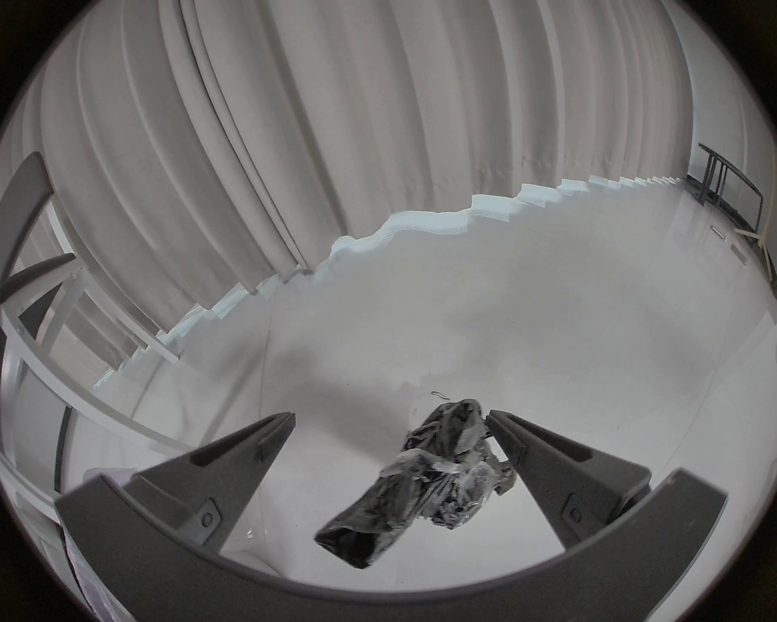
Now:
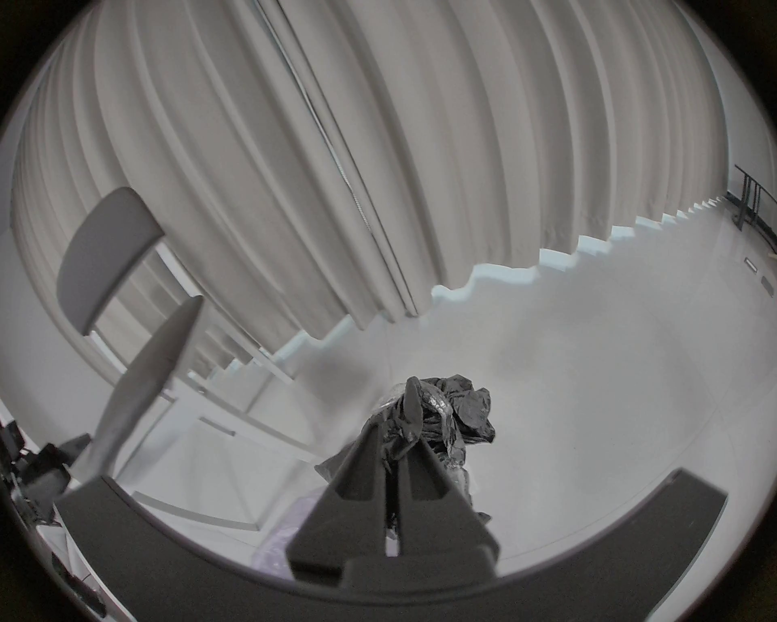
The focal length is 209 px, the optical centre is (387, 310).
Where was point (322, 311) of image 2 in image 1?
[208, 274]
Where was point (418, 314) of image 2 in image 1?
[310, 269]
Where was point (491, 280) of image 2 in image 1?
[411, 230]
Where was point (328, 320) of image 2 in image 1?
[216, 284]
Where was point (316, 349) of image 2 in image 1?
[209, 322]
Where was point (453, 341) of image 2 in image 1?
[348, 297]
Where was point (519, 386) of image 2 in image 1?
[432, 353]
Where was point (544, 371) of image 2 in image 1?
[472, 331]
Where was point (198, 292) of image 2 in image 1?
[73, 252]
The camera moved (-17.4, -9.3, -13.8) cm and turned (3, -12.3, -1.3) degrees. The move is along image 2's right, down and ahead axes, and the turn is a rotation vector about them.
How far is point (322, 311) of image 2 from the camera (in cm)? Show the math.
In image 1: (208, 274)
Lens distortion: too large to triangulate
Depth by eye ≈ 75.4 cm
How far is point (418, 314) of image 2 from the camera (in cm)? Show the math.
In image 1: (310, 269)
Lens distortion: small
Corrected for the turn = (310, 269) rotated by (-3, 12.3, 1.3) degrees = (359, 281)
Disparity in x = 359 − 418 = -59 px
Pixels from centre = 359 − 387 = -28 px
Depth = (focal length × move right − pixels from centre × move ahead) / disparity = (209 × (-17.4) − (-28) × (-13.8)) / (-59) = (-3636.6 − 386.4) / (-59) = -4023 / (-59) = 68.2 cm
